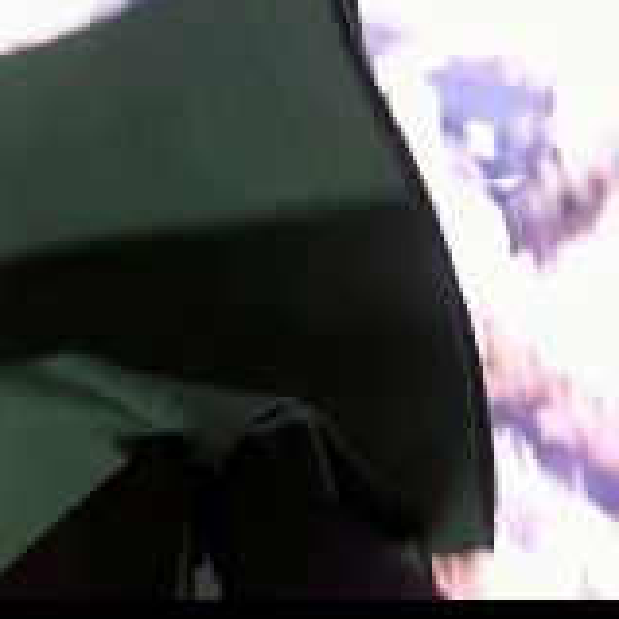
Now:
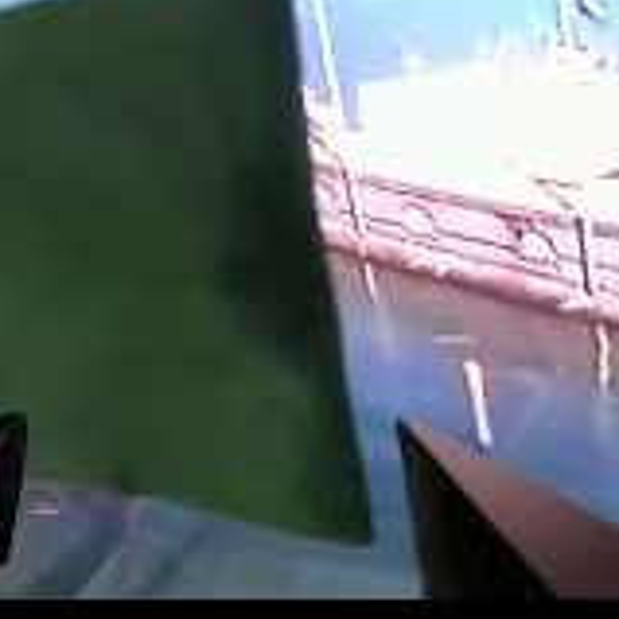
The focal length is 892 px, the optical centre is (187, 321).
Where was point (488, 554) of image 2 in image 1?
on the gripper
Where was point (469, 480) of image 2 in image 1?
on the gripper
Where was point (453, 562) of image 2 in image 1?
on the gripper
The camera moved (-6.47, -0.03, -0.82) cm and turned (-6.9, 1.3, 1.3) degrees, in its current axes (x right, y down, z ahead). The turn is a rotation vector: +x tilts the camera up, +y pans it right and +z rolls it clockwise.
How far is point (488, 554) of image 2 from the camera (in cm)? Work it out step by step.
In image 1: it moves with the camera, so can't triangulate
Depth: about 12.7 cm
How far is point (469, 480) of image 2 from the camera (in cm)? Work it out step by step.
In image 1: it moves with the camera, so can't triangulate
Depth: about 13.5 cm
